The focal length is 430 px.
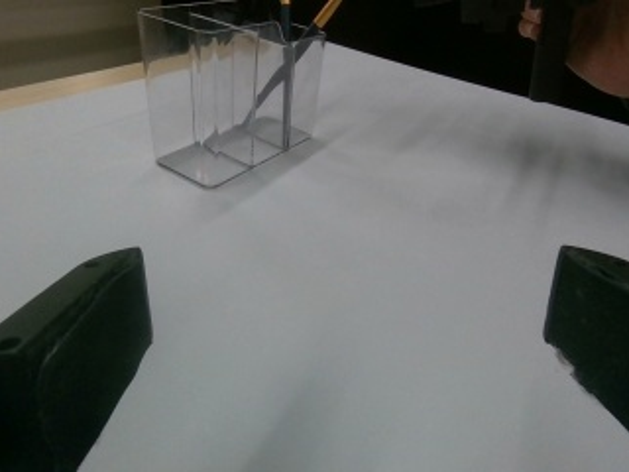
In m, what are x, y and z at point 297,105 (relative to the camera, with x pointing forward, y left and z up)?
(0.329, 0.013, 0.101)

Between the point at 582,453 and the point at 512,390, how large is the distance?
3.3 cm

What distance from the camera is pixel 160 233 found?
0.25 m

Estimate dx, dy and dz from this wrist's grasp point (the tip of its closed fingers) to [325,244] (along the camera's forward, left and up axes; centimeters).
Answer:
(14.3, 0.1, 0.2)

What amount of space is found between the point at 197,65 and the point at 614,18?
0.31 metres

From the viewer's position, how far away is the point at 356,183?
0.32 meters

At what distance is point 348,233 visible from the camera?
10.61 inches

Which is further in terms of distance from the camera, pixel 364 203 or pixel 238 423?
pixel 364 203

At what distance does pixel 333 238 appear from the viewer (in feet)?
0.86

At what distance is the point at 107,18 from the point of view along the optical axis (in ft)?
4.79

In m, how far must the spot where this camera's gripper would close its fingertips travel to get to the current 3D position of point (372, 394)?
0.09

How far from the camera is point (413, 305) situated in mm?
226

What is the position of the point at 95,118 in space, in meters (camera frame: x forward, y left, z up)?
(0.351, 0.184, 0.098)

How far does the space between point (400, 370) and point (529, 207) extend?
196 millimetres

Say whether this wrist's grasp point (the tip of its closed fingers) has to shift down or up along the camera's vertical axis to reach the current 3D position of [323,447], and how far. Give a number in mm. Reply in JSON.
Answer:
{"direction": "down", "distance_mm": 72}

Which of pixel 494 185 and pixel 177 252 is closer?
pixel 177 252

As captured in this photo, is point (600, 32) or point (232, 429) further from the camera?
point (600, 32)

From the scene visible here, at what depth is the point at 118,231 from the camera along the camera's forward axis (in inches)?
9.57

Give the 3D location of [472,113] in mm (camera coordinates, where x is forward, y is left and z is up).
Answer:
(467, -172, 134)

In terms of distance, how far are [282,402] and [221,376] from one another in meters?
0.03

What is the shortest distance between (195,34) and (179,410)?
19.2 cm

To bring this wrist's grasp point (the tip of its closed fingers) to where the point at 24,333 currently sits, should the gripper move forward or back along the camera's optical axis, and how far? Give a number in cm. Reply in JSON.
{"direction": "back", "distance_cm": 5.3}

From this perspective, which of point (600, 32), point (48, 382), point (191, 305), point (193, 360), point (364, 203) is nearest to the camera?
point (48, 382)

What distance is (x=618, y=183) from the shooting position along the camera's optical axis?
371mm

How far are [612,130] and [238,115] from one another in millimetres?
430

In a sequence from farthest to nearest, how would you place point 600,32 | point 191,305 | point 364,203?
point 600,32 → point 364,203 → point 191,305

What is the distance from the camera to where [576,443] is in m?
0.17
